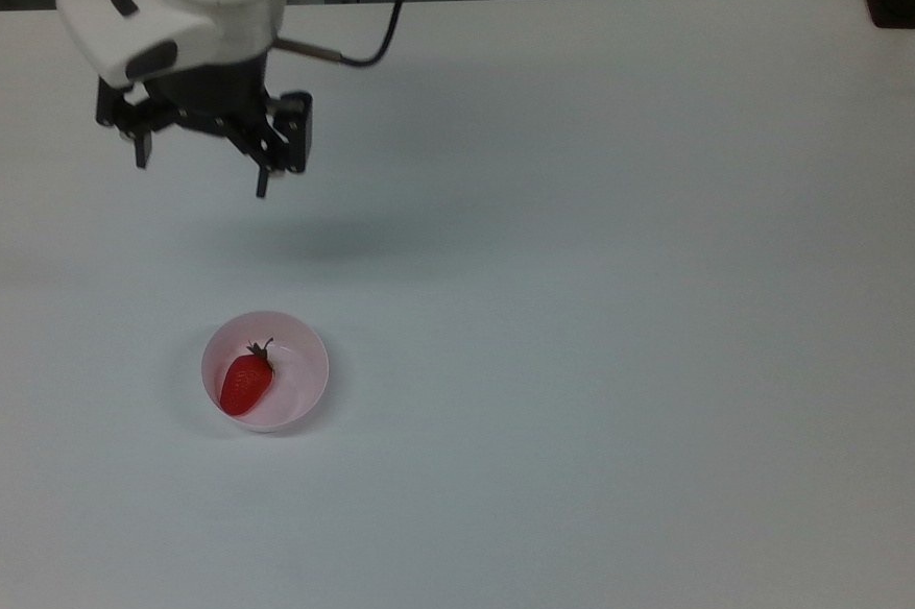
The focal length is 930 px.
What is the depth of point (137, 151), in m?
0.69
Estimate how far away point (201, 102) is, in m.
0.58
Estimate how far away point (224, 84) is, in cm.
57.2
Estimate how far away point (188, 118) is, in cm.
62.9
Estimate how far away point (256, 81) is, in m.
0.59
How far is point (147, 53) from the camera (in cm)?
51.1
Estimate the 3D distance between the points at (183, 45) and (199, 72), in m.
0.04
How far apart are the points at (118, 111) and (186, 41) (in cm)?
16.1
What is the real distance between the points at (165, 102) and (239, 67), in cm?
8.9
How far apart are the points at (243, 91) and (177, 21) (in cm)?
8.8
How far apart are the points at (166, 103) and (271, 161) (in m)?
0.08
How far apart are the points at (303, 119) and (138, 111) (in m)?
0.13
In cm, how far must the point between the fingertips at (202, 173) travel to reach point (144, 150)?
4.9
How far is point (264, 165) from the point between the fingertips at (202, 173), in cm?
6.6
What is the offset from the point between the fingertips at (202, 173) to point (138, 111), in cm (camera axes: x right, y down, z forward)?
-4.0, -3.6, -4.5
